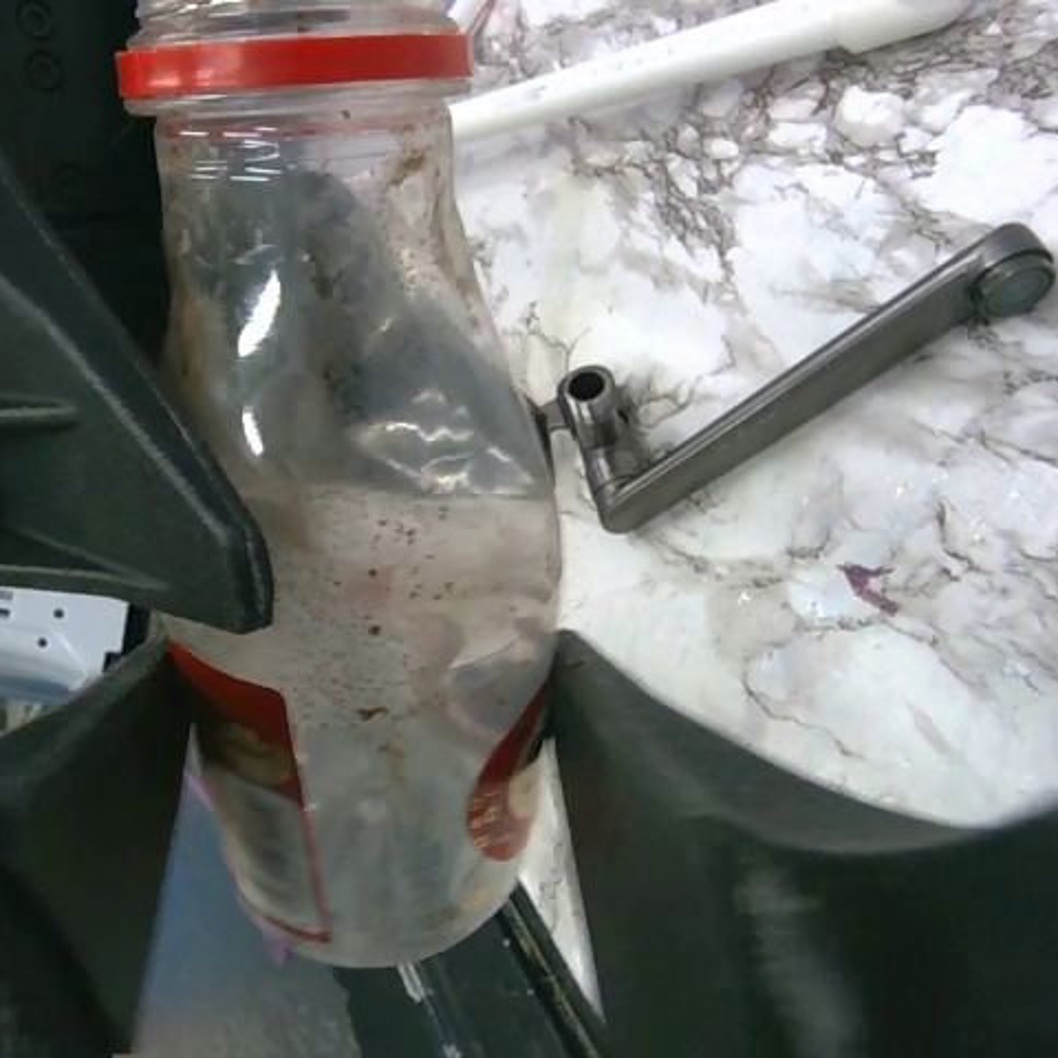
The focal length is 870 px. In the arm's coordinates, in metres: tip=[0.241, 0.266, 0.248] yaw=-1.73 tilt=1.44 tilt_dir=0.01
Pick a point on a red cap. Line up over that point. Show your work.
Red cap: pixel (243, 65)
Spot straight below the gripper: (376, 648)
Error right in the picture ~ 0.061 m (measured in the arm's xy plane; from this camera angle, the point appears left of the landing spot)
Error up in the picture ~ 0.029 m
Picture right, in the arm's axes = (cos(yaw), sin(yaw)) = (cos(-1.73), sin(-1.73)) = (-0.159, -0.987)
Picture up, in the arm's axes = (-sin(yaw), cos(yaw)) = (0.987, -0.159)
Move = error right * picture right + error up * picture up = 0.061 * (-0.159, -0.987) + 0.029 * (0.987, -0.159) = (0.019, -0.065) m
Target = tip + move = (0.241, 0.266) + (0.019, -0.065) = (0.260, 0.201) m
Length of the move = sqrt(0.019**2 + (-0.065)**2) = 0.068 m
Lined up to begin with (within 0.02 m)? 0.068 >= 0.02, so no
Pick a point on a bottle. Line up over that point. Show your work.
Bottle: pixel (371, 728)
Spot straight below the gripper: (376, 648)
Error right in the picture ~ 0.024 m
Error up in the picture ~ -0.023 m
Picture right, in the arm's axes = (cos(yaw), sin(yaw)) = (cos(-1.73), sin(-1.73)) = (-0.159, -0.987)
Picture up, in the arm's axes = (-sin(yaw), cos(yaw)) = (0.987, -0.159)
Move = error right * picture right + error up * picture up = 0.024 * (-0.159, -0.987) + (-0.023) * (0.987, -0.159) = (-0.027, -0.020) m
Target = tip + move = (0.241, 0.266) + (-0.027, -0.020) = (0.214, 0.246) m
Length of the move = sqrt((-0.027)**2 + (-0.020)**2) = 0.034 m
Lined up to begin with (within 0.02 m)? 0.034 >= 0.02, so no
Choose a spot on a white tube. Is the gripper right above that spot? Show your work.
White tube: pixel (768, 34)
Spot straight below the gripper: (376, 648)
Error right in the picture ~ 0.032 m
Error up in the picture ~ 0.327 m
Picture right, in the arm's axes = (cos(yaw), sin(yaw)) = (cos(-1.73), sin(-1.73)) = (-0.159, -0.987)
Picture up, in the arm's axes = (-sin(yaw), cos(yaw)) = (0.987, -0.159)
Move = error right * picture right + error up * picture up = 0.032 * (-0.159, -0.987) + 0.327 * (0.987, -0.159) = (0.318, -0.084) m
Target = tip + move = (0.241, 0.266) + (0.318, -0.084) = (0.559, 0.182) m
Length of the move = sqrt(0.318**2 + (-0.084)**2) = 0.329 m
Lined up (within 0.02 m)? 0.329 >= 0.02, so no
